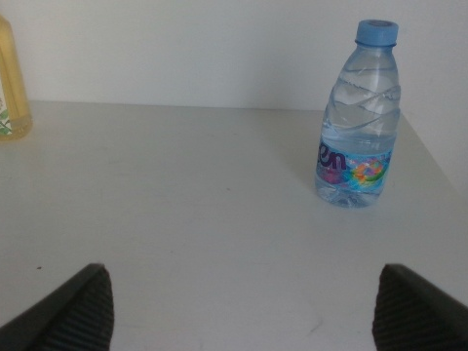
In a top-bottom mirrored copy of this photo, which side shows the blue cap seen at (377, 30), left or right?
Right.
Hit the blue cap seen at (377, 30) sideways toward the farthest side edge of the frame. Which way is that, left or right?
Left.
If someone viewed this photo upside down, would the bottle seen at (363, 112) look lower than the blue cap seen at (377, 30) to them?
No.
